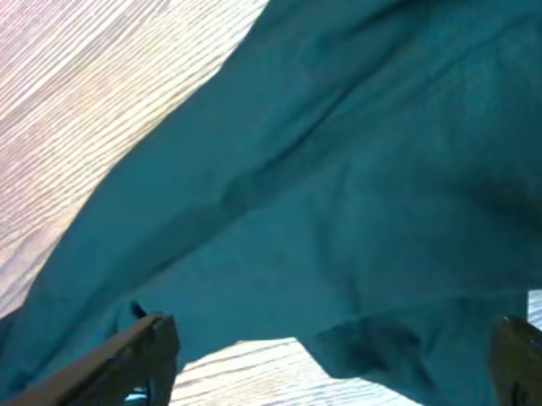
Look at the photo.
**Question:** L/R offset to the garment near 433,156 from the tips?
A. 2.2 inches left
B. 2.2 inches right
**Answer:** B. 2.2 inches right

